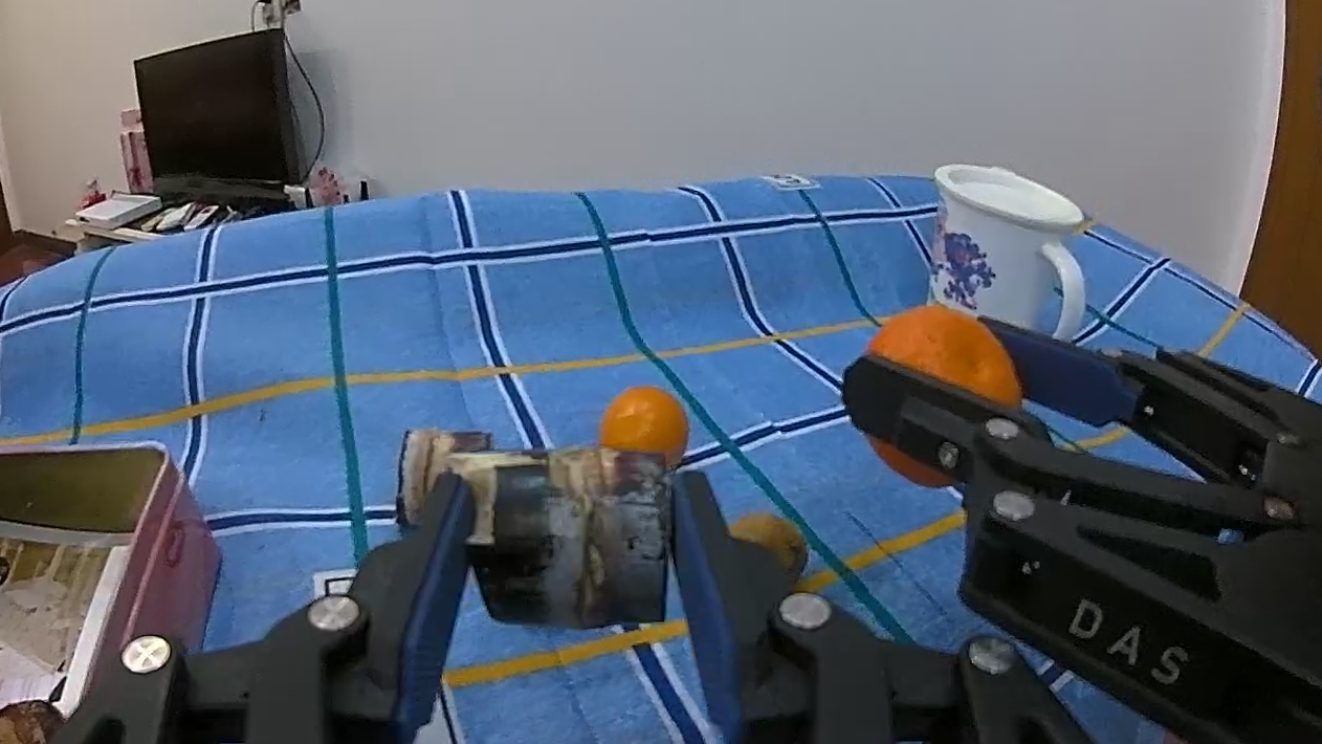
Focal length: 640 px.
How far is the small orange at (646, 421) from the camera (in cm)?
24.8
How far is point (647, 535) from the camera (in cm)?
11.0
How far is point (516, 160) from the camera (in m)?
1.47
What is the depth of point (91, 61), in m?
1.97
